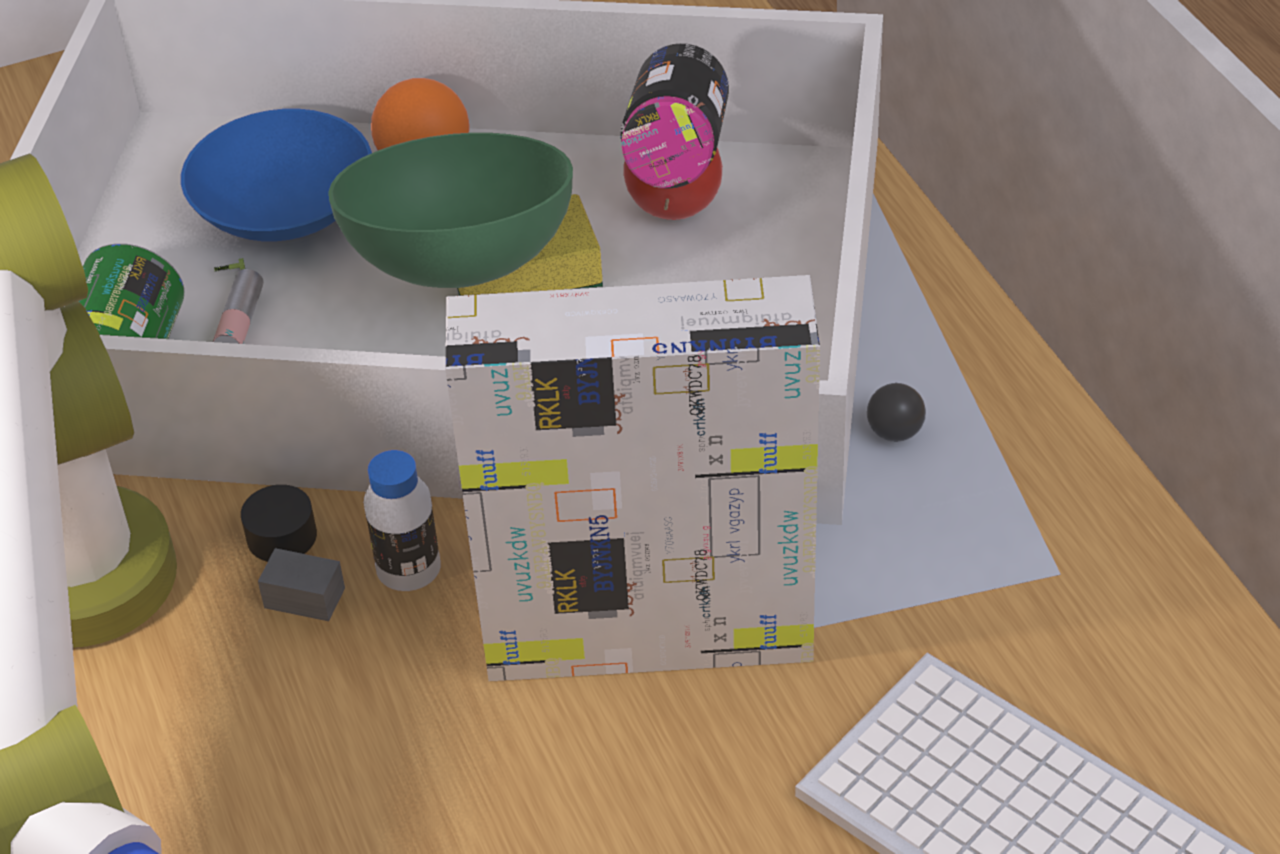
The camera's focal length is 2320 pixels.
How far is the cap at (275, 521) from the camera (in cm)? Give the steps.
Actual size ≈ 4.6 cm
Endpoints: (243, 529), (313, 513)
Apparent size = sqrt((313 - 243)^2 + (529 - 513)^2) = 72 px
Depth = focal length * actual size / apparent size = 2320 * 4.6 / 72 = 148.2 cm
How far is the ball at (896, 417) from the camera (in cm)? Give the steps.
Actual size ≈ 3.9 cm
Endpoints: (896, 383), (896, 441)
Apparent size = 441 - 383 = 58 px
Depth = focal length * actual size / apparent size = 2320 * 3.9 / 58 = 156.0 cm
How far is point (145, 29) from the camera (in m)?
1.797
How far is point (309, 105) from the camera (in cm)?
183.0
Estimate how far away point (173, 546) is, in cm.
151.7
